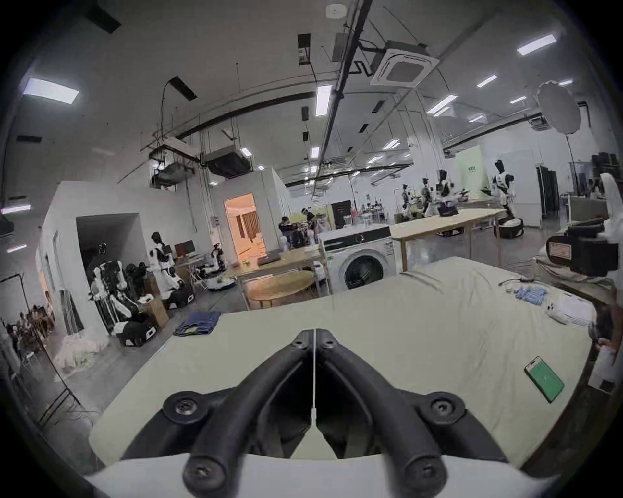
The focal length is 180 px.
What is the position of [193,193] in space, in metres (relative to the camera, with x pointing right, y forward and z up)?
(-3.860, 5.051, 1.827)

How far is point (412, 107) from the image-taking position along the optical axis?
4500 millimetres

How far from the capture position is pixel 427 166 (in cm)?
503.2

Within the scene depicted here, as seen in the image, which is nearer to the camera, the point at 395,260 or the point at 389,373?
the point at 389,373

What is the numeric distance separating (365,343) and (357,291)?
46.0 centimetres

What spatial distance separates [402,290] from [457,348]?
48.8 centimetres

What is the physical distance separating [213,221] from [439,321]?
6422mm

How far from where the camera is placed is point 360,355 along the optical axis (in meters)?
0.536

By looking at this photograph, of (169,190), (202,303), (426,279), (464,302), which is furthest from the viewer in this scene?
(169,190)

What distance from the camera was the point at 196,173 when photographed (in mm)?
4908

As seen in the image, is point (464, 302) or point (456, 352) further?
point (464, 302)

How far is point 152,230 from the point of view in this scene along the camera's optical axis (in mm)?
3604

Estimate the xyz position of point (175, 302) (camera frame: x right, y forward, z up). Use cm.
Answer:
(-259.4, 279.4, -100.6)

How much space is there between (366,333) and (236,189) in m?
6.393

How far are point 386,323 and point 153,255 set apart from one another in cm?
383.2

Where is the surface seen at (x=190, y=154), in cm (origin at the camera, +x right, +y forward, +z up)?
(-303.2, 356.7, 238.1)

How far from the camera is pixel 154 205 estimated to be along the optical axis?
12.412ft

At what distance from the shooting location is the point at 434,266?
3.385ft

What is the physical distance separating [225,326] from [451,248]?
367.9cm

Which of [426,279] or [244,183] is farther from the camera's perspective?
[244,183]

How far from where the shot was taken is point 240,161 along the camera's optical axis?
4.866 meters

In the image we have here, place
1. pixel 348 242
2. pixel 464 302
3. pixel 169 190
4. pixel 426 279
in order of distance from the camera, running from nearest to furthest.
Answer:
pixel 464 302 < pixel 426 279 < pixel 348 242 < pixel 169 190

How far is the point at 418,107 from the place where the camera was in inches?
174.20
